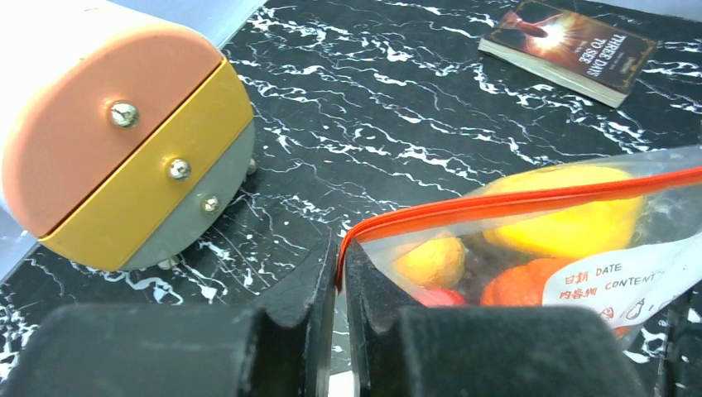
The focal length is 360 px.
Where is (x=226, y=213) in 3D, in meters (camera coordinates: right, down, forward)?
(-0.152, 0.015, 0.462)

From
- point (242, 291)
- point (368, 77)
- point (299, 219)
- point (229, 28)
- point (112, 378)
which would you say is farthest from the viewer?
point (229, 28)

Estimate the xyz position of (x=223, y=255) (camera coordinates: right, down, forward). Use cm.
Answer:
(-14.7, 6.6, 43.6)

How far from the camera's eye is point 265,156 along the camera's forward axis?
0.498 m

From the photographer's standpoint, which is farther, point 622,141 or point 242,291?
point 622,141

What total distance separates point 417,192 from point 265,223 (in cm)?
19.5

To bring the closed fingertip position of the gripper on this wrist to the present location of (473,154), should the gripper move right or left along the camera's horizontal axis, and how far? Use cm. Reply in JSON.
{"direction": "right", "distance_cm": 16.9}

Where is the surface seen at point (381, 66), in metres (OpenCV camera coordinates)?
(0.057, -0.210, 0.555)

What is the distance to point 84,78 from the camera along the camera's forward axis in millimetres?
249

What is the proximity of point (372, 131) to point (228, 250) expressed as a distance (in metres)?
0.248

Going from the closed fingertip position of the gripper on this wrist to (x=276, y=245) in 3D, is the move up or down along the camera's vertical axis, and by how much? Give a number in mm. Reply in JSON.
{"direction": "down", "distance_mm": 34}

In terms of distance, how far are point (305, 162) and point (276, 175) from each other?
4.3cm

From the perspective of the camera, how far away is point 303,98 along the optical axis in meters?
0.540

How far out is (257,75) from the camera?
574 millimetres

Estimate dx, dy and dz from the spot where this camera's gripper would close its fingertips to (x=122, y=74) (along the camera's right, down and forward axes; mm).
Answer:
(-166, -116, 118)

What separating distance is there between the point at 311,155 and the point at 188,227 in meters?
0.184

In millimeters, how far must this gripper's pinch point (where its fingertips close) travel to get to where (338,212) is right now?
298

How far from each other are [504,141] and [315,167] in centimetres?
25.1

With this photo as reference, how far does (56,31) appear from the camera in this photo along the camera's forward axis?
0.858ft

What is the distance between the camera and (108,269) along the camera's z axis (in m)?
0.327

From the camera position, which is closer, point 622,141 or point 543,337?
point 543,337

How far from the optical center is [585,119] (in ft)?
1.547

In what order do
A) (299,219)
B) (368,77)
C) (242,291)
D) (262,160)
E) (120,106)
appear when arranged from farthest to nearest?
1. (368,77)
2. (262,160)
3. (299,219)
4. (242,291)
5. (120,106)

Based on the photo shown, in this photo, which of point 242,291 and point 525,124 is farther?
point 525,124

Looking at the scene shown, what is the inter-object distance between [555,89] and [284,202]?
408 millimetres

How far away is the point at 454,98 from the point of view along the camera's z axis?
0.511 metres

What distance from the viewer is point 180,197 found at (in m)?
0.359
